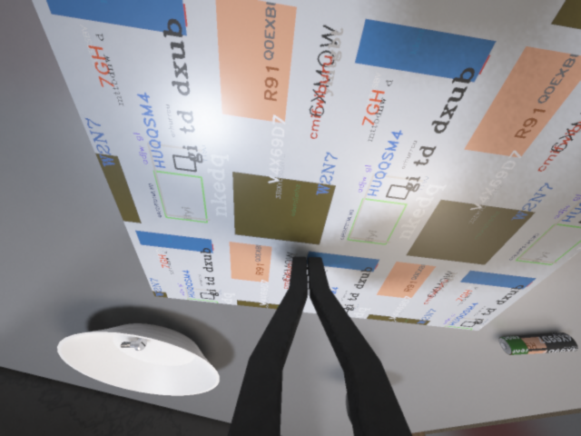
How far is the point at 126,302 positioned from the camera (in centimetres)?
18.4

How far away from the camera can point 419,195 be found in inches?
4.49

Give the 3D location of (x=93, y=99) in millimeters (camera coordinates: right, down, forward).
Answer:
(-90, -54, 93)

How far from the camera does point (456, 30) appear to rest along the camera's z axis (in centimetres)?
7.5

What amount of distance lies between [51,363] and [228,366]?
0.800 ft

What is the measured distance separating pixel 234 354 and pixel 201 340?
0.045 meters

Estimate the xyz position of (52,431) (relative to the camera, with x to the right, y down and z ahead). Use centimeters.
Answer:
(-34.0, 30.5, 28.9)

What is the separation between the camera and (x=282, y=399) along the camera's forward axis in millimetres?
322

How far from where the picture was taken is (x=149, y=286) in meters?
0.170

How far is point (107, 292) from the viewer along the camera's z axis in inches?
6.98

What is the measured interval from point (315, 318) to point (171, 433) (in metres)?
0.419

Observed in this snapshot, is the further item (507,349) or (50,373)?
(50,373)

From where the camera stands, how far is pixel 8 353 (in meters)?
0.259

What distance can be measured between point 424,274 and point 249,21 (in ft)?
0.586

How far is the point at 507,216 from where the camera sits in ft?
0.392

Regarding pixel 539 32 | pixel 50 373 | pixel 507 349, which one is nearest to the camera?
pixel 539 32
